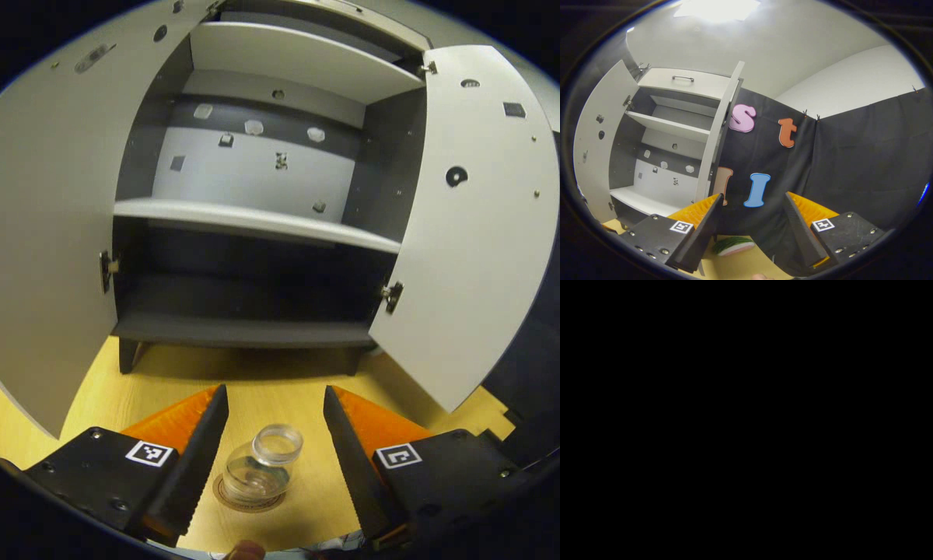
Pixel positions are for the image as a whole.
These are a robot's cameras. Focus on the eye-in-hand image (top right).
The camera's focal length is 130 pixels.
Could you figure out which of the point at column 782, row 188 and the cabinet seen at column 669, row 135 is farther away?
The point at column 782, row 188.
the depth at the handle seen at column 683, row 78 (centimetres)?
46.6 centimetres.
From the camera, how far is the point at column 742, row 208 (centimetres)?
75.6 centimetres.
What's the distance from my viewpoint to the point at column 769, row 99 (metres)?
1.027 metres.
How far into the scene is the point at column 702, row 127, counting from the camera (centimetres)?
72.0 centimetres.
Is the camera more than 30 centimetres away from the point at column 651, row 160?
Yes.
